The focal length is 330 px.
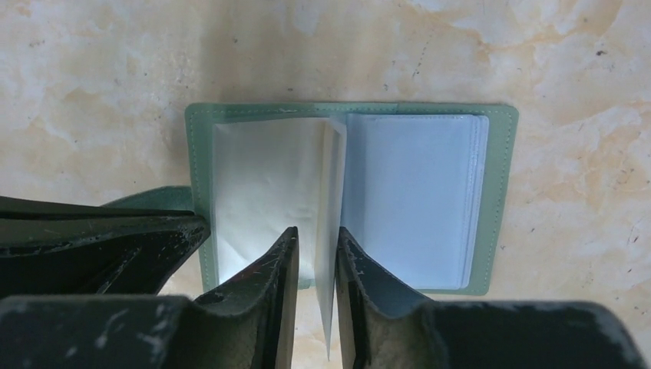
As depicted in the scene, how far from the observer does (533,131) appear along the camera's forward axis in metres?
0.165

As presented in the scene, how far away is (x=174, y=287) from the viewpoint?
207 millimetres

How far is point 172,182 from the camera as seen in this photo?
18.8cm

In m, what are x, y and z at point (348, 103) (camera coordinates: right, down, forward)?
(0.012, -0.042, 0.168)

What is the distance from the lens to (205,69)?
169 millimetres

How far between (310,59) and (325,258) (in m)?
0.099

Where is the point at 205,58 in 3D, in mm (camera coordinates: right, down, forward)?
(-61, -65, 168)

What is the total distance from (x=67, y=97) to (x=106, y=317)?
199mm

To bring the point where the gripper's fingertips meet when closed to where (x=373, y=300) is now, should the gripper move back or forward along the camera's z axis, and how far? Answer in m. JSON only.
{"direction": "back", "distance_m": 0.077}

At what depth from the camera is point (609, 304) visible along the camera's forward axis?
7.38 inches

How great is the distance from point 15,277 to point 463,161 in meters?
0.183

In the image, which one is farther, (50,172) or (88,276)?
(50,172)

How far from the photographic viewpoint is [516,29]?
153mm

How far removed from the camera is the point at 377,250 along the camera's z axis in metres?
0.189

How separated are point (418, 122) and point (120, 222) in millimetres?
139

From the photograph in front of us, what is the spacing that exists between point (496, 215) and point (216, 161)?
0.504 ft

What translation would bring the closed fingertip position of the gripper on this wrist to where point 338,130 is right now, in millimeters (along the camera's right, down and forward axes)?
(10, -49, 18)

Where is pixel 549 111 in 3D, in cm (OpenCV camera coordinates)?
(11.0, -3.7, 16.2)

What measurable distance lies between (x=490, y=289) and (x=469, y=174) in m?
0.071

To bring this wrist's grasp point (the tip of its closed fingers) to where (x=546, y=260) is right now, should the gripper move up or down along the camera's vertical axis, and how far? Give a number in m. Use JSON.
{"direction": "down", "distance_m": 0.021}

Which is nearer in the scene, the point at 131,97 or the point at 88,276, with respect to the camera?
the point at 88,276

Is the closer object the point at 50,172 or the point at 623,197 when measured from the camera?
the point at 623,197

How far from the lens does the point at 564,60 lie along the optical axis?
15.5 centimetres

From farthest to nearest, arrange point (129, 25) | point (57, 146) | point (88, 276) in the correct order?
1. point (57, 146)
2. point (129, 25)
3. point (88, 276)

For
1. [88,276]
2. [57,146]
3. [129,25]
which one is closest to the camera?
[88,276]

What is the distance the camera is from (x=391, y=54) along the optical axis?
16.1 centimetres

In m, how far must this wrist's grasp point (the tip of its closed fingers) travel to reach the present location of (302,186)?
0.036
